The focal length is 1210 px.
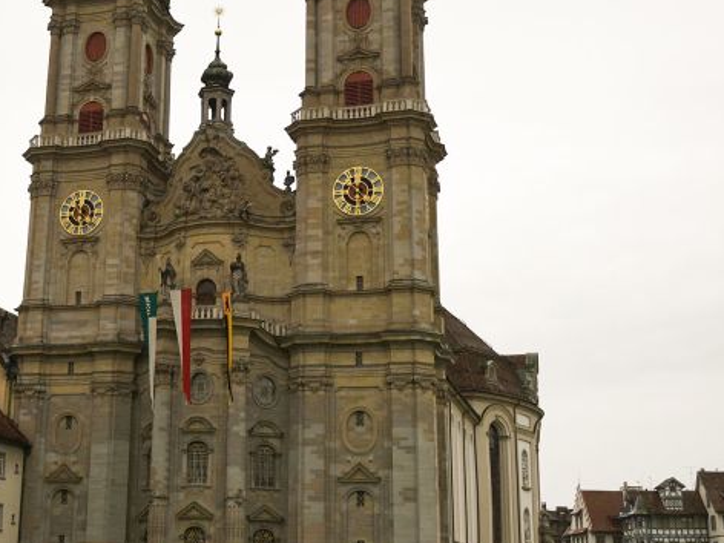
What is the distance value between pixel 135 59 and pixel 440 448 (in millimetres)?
29561

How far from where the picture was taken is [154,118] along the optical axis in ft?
249

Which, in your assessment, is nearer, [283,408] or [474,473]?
[283,408]

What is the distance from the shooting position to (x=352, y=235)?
67330 millimetres

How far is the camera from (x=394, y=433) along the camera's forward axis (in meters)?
63.6

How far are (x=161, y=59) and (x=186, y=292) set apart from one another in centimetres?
2276

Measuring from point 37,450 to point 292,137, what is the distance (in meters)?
23.0

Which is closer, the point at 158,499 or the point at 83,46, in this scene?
the point at 158,499

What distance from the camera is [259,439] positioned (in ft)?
213

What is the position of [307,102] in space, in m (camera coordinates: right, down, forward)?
(-3.15, -9.84, 69.94)

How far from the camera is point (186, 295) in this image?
60.9 m

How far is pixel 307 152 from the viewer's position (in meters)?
68.4

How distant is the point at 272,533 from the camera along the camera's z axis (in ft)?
209

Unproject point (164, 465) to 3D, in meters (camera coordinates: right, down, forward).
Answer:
(-10.18, 10.03, 62.29)

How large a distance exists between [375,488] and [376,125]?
65.3 ft

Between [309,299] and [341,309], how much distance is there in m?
1.84

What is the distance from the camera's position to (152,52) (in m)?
76.0

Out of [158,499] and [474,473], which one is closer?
[158,499]

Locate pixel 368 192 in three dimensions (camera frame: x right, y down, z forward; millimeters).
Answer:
(367, -4402, 67514)

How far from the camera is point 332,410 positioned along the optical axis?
2548 inches

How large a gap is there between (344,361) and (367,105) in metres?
14.8
